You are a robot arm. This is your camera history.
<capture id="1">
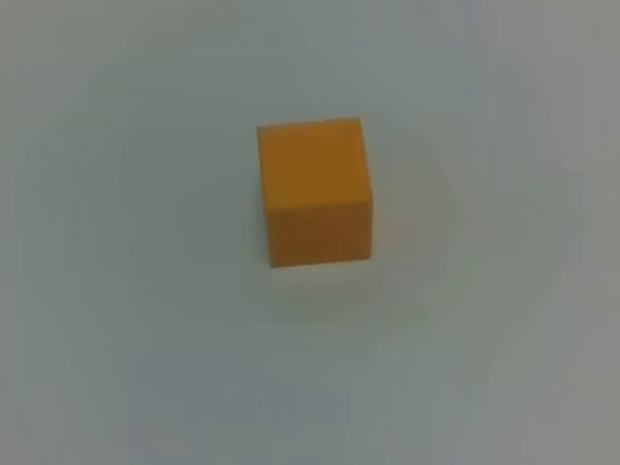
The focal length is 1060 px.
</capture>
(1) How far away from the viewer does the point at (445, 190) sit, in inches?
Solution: The point at (445, 190) lies at roughly 17.4 inches from the camera.
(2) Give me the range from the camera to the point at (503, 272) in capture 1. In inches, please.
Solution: Measured from the camera, the point at (503, 272) in capture 1 is 16.6 inches away.
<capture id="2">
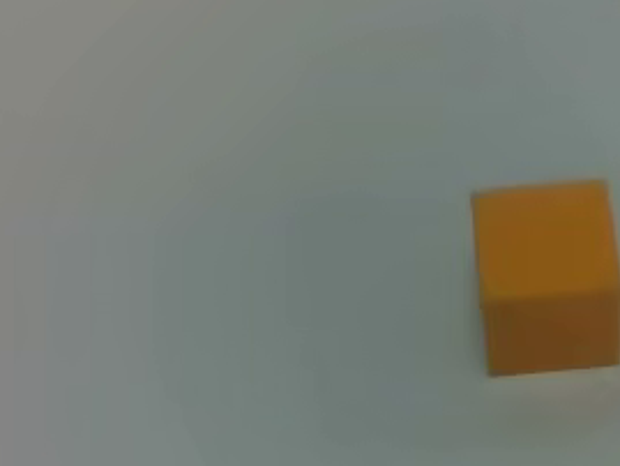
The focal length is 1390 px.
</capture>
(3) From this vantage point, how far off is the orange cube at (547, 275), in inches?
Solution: The z-distance from the camera to the orange cube at (547, 275) is 14.9 inches.
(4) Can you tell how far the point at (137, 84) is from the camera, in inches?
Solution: The point at (137, 84) has a depth from the camera of 19.8 inches.
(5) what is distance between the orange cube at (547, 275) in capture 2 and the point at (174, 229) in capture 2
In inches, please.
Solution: The distance from the orange cube at (547, 275) in capture 2 to the point at (174, 229) in capture 2 is 5.5 inches.
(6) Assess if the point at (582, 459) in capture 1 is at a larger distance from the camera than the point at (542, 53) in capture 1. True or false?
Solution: False
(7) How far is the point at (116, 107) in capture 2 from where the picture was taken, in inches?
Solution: Seen from the camera, the point at (116, 107) in capture 2 lies at a depth of 19.6 inches.
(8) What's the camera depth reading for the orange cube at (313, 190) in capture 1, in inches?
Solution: Measured from the camera, the orange cube at (313, 190) in capture 1 is 15.1 inches away.
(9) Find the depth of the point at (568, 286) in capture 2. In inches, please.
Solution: The camera sees the point at (568, 286) in capture 2 at a depth of 14.8 inches.
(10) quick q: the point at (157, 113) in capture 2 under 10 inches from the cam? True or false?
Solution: False
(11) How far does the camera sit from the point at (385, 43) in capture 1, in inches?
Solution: The camera depth at the point at (385, 43) in capture 1 is 19.1 inches.
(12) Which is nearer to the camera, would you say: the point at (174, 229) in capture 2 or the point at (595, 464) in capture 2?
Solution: The point at (174, 229) in capture 2 and the point at (595, 464) in capture 2 differ in depth, and the closer of them is the point at (595, 464) in capture 2.
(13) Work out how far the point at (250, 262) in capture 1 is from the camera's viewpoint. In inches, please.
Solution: The distance from the camera to the point at (250, 262) in capture 1 is 16.7 inches.
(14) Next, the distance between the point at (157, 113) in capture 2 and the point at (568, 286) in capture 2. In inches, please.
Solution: In the real scene, the point at (157, 113) in capture 2 and the point at (568, 286) in capture 2 are separated by 7.0 inches, point to point.
